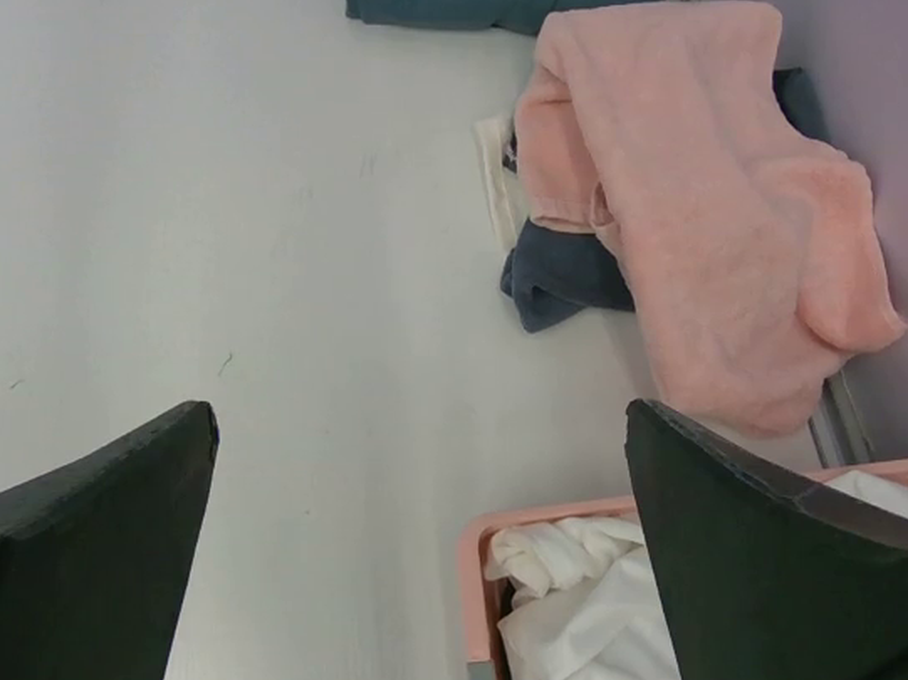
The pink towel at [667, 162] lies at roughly 0.426 meters from the camera.
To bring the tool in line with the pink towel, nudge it right.
